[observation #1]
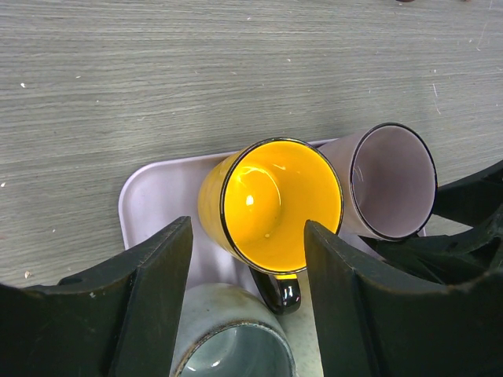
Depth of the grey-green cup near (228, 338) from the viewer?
24.2 centimetres
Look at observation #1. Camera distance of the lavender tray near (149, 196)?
24.6 centimetres
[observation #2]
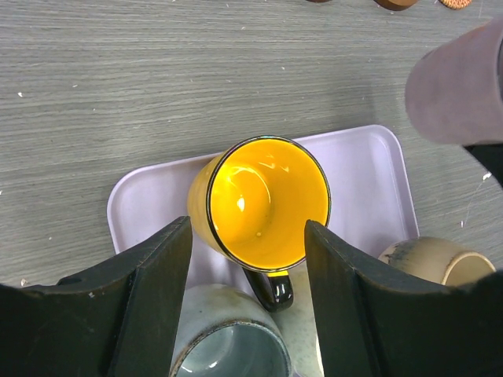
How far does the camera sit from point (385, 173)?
34.8 centimetres
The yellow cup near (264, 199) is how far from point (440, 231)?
24.8 centimetres
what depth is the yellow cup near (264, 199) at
27.9 centimetres
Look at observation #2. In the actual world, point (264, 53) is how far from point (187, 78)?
8.5 centimetres
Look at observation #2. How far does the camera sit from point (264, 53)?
30.1 centimetres
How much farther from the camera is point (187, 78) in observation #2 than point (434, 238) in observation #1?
5.4 centimetres
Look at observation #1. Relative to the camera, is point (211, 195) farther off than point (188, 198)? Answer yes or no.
no
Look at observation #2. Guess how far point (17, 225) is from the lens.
21.6 centimetres
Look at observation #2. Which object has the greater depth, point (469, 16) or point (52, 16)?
point (469, 16)
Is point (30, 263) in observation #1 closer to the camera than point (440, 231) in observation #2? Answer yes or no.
yes
